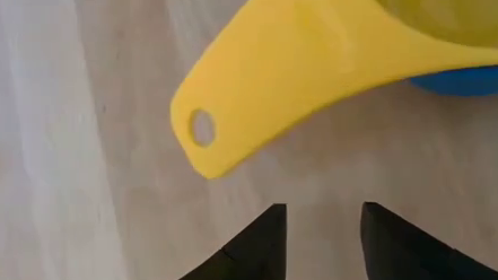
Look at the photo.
**Question:** Which way, right or left, should the glossy yellow plastic measuring cup be shifted to be centred horizontally in the image?
**Answer:** left

**Question:** Is the yellow handle within 0.04 m of the gripper's fingertips by straight-line distance? Return a boolean.
**Answer:** false

**Question:** Which vertical direction in the image should the gripper move in to line up with the glossy yellow plastic measuring cup?
**Answer:** up

